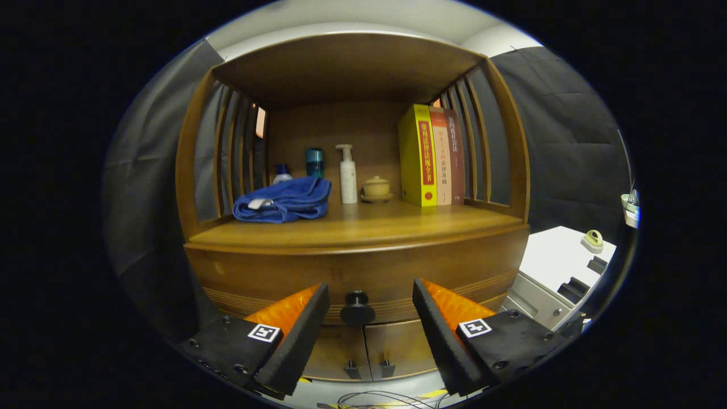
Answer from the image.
[request] What's the camera's distance to the drawer located at column 363, row 273? Answer in a sentence.
[reply] It's roughly 8.1 inches from the lens.
[request] From this vantage point, how far off is the countertop located at column 352, row 226? Tell me briefly.
[reply] Approximately 10.3 inches.
[request] Find the distance between the point at column 446, row 104 and the point at column 446, row 296. Tell me briefly.
[reply] Roughly 21.6 inches.
[request] Is the point at column 356, row 117 more distant from the camera than 40 inches? Return a boolean.
[reply] False
